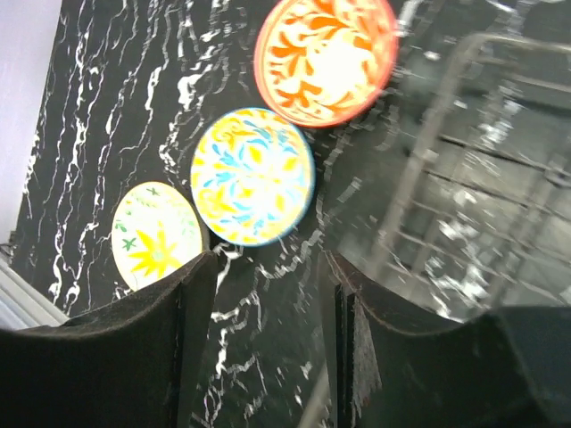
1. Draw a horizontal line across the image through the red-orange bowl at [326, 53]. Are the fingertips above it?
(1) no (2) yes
(1)
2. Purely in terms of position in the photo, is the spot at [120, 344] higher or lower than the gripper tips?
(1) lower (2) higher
(1)
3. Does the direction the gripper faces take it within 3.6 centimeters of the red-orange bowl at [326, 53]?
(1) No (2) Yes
(1)
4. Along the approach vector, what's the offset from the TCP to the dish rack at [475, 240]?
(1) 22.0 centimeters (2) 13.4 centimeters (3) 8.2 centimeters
(3)
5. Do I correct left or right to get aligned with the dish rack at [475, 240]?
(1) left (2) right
(2)
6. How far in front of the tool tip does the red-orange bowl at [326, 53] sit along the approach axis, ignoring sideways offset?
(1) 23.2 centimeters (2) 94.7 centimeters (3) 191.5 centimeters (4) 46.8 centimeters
(1)
